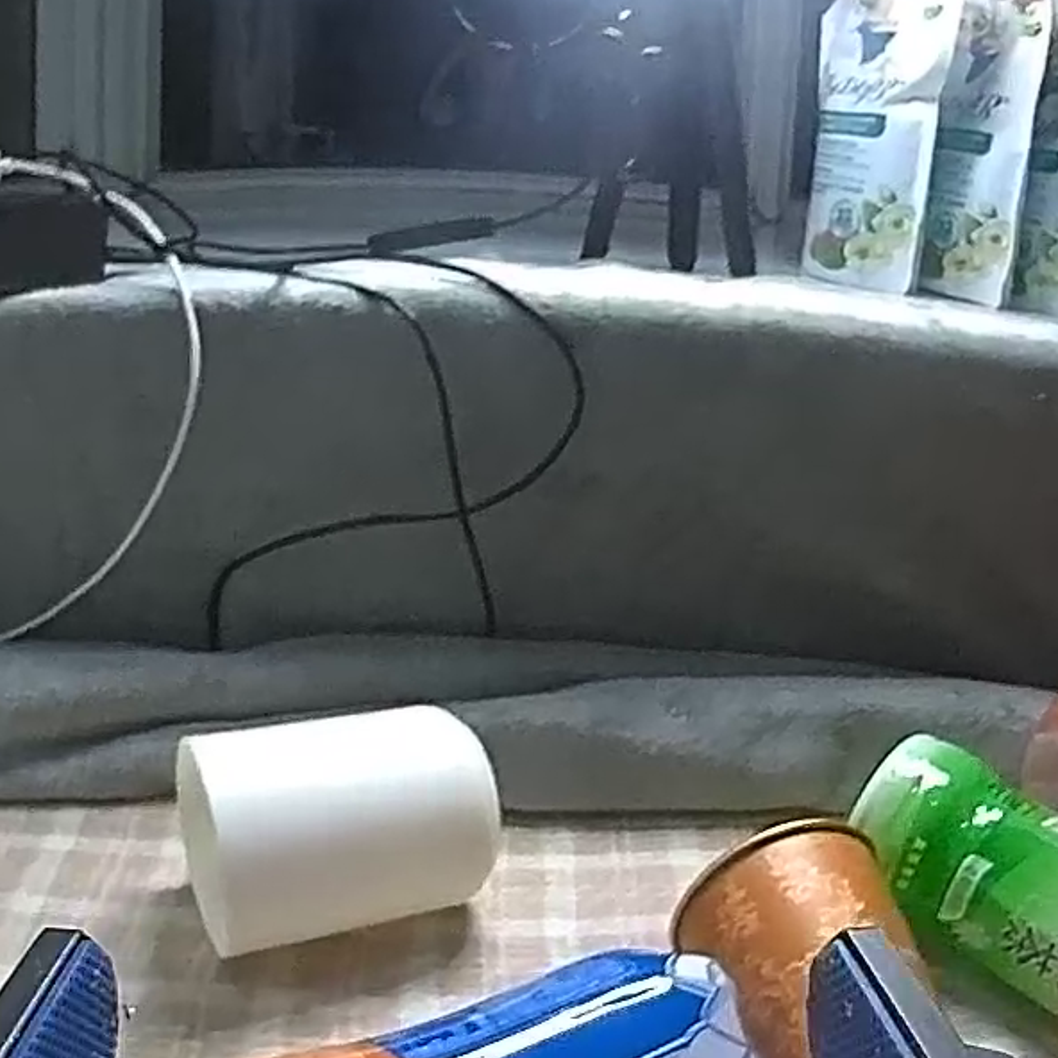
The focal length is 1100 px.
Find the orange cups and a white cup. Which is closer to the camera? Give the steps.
Orange cups: at (780, 926), depth: about 29.5 cm
White cup: at (335, 819), depth: about 33.5 cm
Depths: 29.5 < 33.5
Closer to the camera: orange cups
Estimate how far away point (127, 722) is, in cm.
42.5
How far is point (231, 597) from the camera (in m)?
0.451
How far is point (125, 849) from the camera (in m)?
0.400
